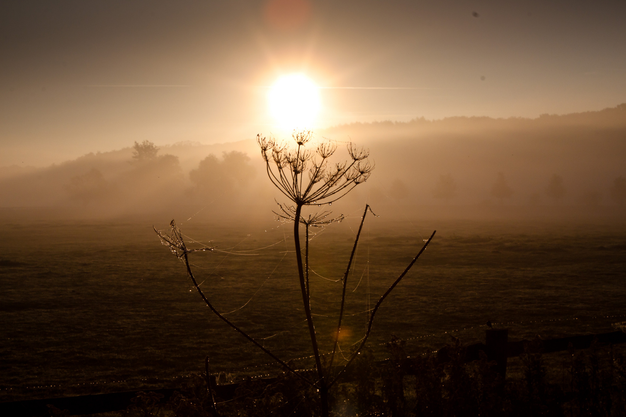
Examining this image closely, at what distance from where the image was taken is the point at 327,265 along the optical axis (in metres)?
29.9

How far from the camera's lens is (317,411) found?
169 inches

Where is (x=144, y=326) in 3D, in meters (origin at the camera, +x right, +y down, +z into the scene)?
(-6.49, 4.54, 15.60)

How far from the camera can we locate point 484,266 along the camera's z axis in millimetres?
28797

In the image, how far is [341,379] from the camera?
517 cm

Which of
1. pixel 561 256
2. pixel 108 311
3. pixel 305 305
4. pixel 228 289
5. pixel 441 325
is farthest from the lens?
pixel 561 256

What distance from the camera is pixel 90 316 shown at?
669 inches

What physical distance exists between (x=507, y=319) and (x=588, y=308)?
4.51 metres

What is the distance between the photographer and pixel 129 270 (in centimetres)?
2823

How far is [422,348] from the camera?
1244 cm

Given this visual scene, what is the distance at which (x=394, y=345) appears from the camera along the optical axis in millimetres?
5098

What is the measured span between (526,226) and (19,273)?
227 feet

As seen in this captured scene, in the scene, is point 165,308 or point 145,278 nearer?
point 165,308

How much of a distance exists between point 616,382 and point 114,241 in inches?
1982

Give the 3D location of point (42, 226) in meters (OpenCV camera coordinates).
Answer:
(-50.64, 3.29, 75.81)

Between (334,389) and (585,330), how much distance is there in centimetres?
1273

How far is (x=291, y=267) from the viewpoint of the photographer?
3014 centimetres

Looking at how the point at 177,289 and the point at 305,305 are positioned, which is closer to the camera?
the point at 305,305

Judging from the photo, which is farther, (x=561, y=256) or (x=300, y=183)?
(x=561, y=256)

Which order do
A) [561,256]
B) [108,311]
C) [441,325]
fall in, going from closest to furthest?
[441,325] → [108,311] → [561,256]

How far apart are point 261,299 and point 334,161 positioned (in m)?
17.1

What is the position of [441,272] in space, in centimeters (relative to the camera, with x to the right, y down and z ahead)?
(849, 424, 2669)

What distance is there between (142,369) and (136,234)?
49708mm
